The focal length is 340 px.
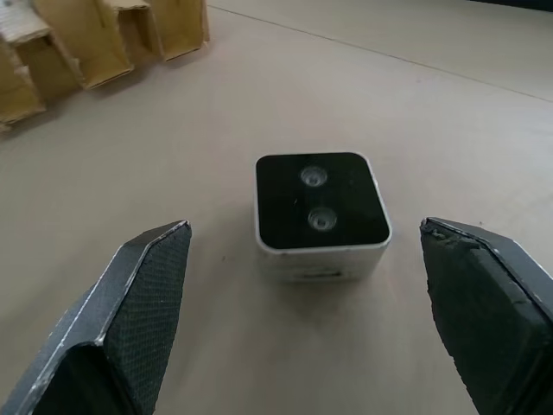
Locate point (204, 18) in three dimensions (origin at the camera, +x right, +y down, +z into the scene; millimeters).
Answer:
(-38, -104, 188)

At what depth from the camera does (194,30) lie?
0.19m

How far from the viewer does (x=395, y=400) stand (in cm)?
8.6

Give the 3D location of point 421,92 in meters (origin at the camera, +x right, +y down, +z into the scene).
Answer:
(0.076, -0.058, 0.173)

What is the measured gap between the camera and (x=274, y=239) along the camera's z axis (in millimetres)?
95

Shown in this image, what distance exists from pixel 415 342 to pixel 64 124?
0.17 meters

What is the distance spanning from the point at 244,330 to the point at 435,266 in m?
0.06

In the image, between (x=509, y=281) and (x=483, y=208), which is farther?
(x=483, y=208)

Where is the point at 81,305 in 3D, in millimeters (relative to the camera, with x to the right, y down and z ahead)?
(-35, 18, 61)

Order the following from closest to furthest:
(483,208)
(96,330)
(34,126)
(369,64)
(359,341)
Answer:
(96,330)
(359,341)
(483,208)
(34,126)
(369,64)

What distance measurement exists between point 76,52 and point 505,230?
201mm

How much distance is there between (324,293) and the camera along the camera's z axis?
0.11 metres

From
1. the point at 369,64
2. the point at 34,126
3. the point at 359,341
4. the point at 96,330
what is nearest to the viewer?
the point at 96,330

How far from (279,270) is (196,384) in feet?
0.12

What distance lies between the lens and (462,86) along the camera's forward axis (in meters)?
0.18

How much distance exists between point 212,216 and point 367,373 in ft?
0.23

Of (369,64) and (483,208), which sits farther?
(369,64)

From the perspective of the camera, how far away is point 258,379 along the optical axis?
90 millimetres

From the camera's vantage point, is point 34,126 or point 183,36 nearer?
point 34,126

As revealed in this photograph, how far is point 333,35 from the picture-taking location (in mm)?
212

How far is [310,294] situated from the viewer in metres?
0.11

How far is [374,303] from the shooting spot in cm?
10.5
